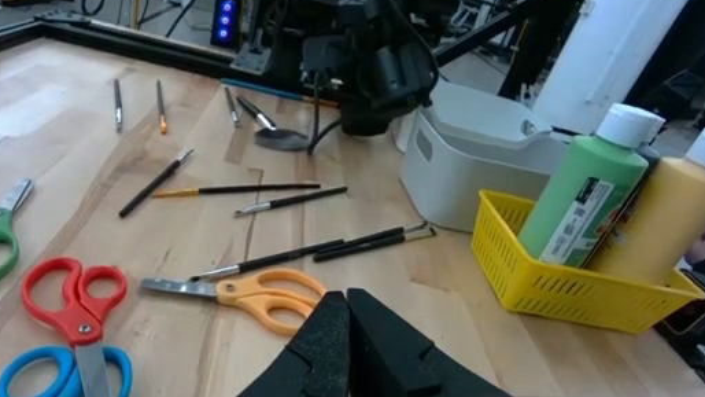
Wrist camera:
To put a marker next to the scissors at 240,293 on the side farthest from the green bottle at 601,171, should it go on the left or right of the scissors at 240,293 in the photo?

Left

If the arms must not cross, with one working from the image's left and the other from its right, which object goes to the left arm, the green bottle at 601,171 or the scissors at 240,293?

The scissors

